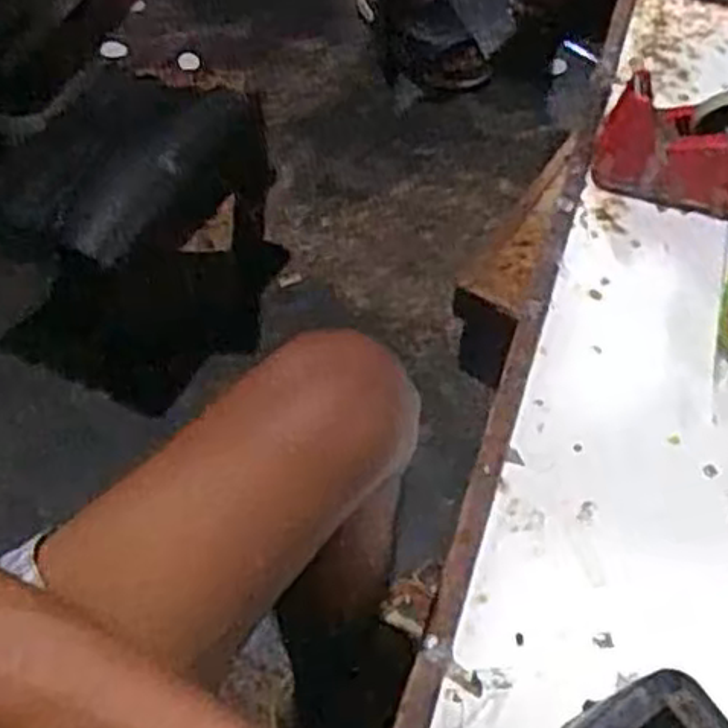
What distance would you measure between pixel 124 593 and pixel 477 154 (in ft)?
2.963

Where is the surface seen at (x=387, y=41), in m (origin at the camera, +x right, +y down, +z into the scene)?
(0.033, -0.456, 1.298)

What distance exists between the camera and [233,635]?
0.513 m

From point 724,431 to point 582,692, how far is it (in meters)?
0.234

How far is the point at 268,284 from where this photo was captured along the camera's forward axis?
1.126 metres

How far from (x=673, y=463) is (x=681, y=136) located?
0.956 ft

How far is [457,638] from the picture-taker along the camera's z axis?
64.3cm

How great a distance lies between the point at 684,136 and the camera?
2.626 ft

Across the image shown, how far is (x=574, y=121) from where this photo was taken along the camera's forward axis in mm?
1227

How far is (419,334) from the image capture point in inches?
42.83

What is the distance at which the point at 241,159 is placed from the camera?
1.088 metres

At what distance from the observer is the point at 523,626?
657mm

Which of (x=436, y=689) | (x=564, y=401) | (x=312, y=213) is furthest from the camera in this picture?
(x=312, y=213)

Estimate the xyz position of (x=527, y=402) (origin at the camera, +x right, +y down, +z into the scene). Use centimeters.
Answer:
(12.8, 3.0, 73.6)

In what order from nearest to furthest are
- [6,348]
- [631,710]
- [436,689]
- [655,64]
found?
[631,710], [436,689], [655,64], [6,348]

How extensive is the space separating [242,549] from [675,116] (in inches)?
22.22

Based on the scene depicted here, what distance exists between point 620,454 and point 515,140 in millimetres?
659

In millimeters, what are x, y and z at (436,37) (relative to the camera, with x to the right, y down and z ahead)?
(102, -459, 1287)

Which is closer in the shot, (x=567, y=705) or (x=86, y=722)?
(x=86, y=722)

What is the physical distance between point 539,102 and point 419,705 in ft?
3.068

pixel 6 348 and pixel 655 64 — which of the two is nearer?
pixel 655 64

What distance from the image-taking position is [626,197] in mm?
850

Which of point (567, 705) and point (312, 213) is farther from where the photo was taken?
point (312, 213)
